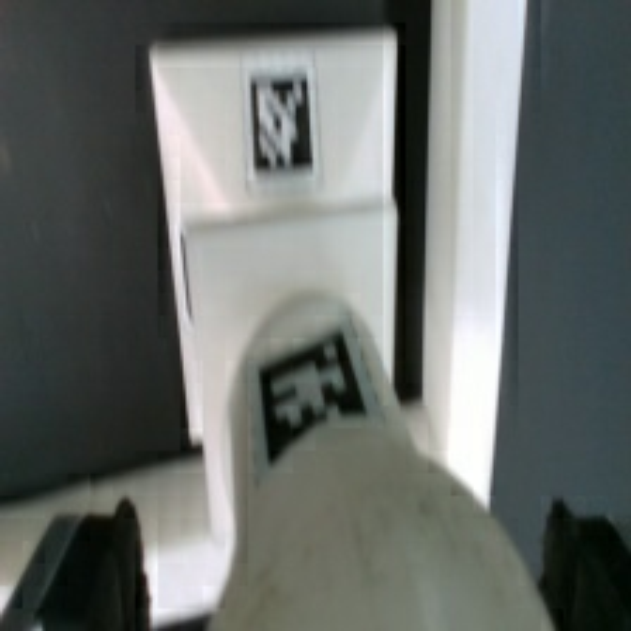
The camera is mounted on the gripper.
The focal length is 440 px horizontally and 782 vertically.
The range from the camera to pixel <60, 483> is 0.195 metres.
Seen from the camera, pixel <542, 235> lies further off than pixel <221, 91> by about 0.055 metres.
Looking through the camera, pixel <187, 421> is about 0.195 metres away.
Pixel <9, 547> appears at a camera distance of 0.173 metres.
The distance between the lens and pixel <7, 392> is 0.186 metres.
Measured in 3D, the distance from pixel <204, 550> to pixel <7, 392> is 0.093 metres.
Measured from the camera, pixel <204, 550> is 0.175 metres away.
